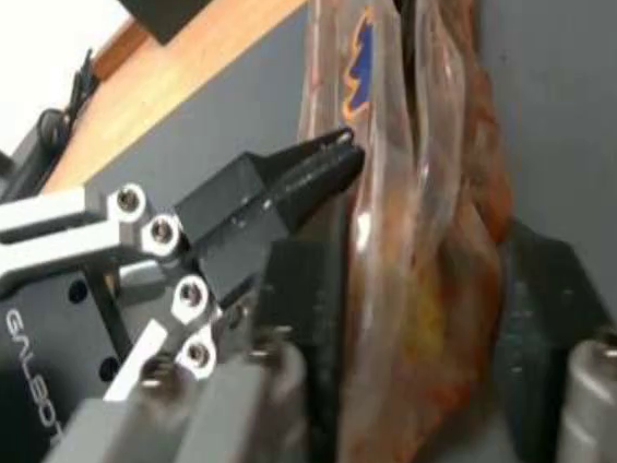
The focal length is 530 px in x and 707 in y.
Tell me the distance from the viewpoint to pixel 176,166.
In camera coordinates, pixel 176,166 has a depth of 14.4 inches.
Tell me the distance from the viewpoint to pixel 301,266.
In camera coordinates, pixel 301,266 has a depth of 4.2 inches.
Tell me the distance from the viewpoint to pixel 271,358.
In camera coordinates, pixel 271,358 has a depth of 3.4 inches.
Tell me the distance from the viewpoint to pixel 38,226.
In camera coordinates, pixel 38,226 has a depth of 6.4 inches.
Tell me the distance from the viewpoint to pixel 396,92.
In camera coordinates, pixel 396,92 has a depth of 5.1 inches.
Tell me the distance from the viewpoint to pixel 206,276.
In camera coordinates, pixel 206,276 has a depth of 6.4 inches.
